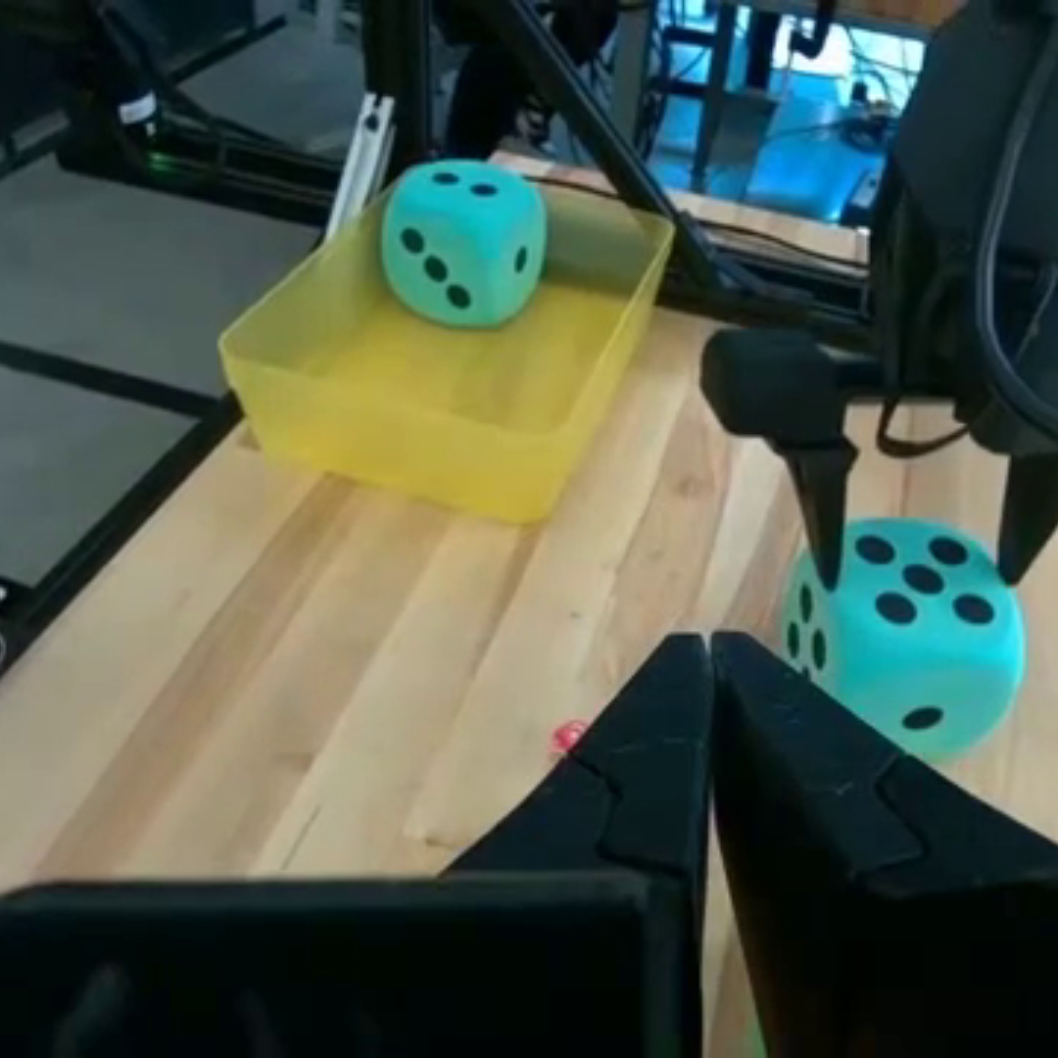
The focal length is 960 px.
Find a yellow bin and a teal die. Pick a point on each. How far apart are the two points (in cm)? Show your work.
Yellow bin: at (357, 421), depth ≈ 47.8 cm
Teal die: at (468, 218), depth ≈ 57.5 cm
Offset in the image plane ≈ 13.9 cm
Depth offset = 57.5 - 47.8 = 9.7 cm
Distance = sqrt(offset in the image plane^2 + depth offset^2) = sqrt(13.9^2 + 9.7^2) = 16.9 cm
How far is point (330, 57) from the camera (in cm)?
335.4
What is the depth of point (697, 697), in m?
0.086
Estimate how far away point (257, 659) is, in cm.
42.3
